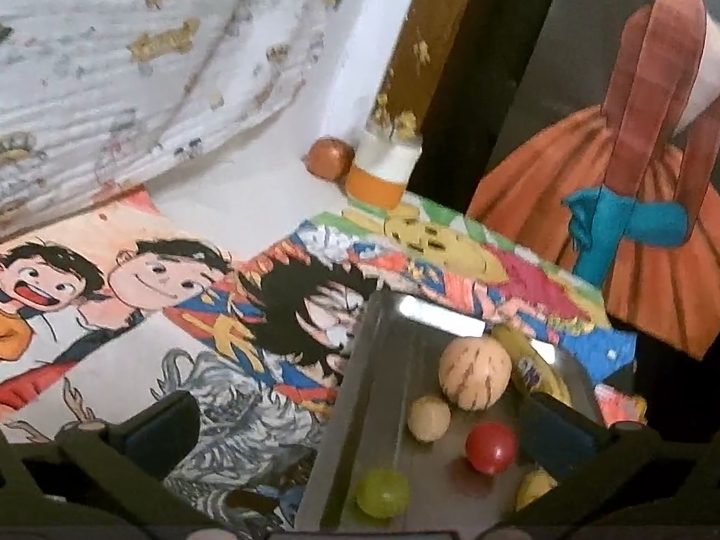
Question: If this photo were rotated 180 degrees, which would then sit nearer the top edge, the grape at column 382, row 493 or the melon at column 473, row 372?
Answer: The grape.

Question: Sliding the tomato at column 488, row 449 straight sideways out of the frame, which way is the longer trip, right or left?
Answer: Left.

